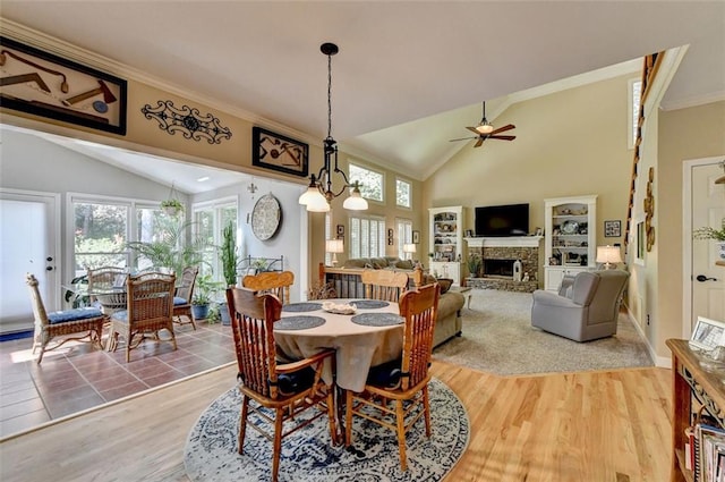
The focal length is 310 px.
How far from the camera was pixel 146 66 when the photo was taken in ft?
8.60

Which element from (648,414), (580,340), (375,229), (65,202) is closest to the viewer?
(648,414)

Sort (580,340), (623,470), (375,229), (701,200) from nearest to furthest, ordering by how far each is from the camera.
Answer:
(623,470), (701,200), (580,340), (375,229)

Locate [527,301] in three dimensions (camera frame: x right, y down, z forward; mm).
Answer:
(3778, 1376, 7094)

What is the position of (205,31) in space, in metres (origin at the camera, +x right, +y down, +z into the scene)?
(-1.11, -1.49, 2.20)

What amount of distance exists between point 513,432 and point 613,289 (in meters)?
3.18

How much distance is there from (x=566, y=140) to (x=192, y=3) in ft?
28.9

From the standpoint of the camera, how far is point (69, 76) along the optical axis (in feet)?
7.73

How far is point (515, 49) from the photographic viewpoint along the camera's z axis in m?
2.43

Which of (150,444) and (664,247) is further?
(664,247)

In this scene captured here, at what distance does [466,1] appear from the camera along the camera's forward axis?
1916 mm

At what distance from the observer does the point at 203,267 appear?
684cm

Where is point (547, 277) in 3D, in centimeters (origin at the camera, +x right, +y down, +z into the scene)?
(482, 94, 805)

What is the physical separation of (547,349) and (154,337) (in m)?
5.09

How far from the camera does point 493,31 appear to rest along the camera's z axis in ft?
7.24

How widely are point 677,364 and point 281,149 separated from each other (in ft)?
13.3

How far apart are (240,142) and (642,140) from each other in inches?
219

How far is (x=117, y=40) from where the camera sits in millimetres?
2285

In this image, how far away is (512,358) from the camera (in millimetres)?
3576

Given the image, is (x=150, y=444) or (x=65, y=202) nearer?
(x=150, y=444)

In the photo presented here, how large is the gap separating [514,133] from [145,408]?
32.1 ft

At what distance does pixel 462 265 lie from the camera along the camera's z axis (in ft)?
30.9

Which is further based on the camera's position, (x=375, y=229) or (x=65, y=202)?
(x=375, y=229)
